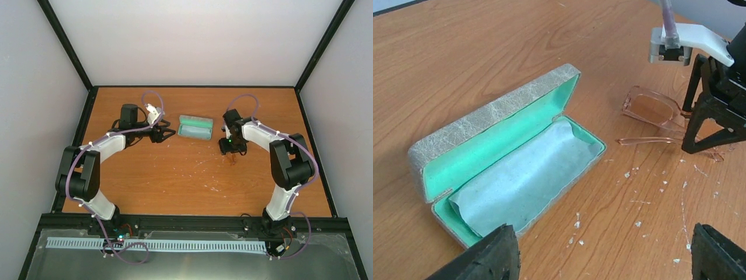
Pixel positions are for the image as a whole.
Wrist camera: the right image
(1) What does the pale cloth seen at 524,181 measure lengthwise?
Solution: 5.4 inches
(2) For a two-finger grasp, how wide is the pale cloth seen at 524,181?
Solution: 2.3 inches
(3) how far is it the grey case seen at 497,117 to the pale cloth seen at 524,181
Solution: 3.0 inches
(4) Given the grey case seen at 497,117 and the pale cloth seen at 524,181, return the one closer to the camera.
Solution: the grey case
